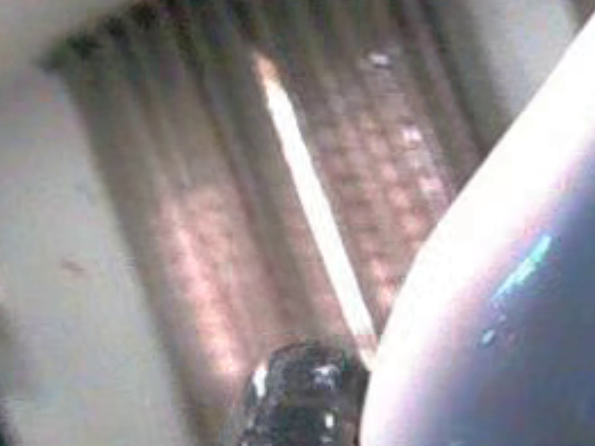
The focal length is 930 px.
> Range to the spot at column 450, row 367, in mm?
64 mm
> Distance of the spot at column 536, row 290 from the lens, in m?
0.062 m
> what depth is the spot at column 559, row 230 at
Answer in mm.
62 mm
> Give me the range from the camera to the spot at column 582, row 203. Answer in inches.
2.4 in
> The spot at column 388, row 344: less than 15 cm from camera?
yes
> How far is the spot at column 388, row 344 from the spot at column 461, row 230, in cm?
1.1 cm
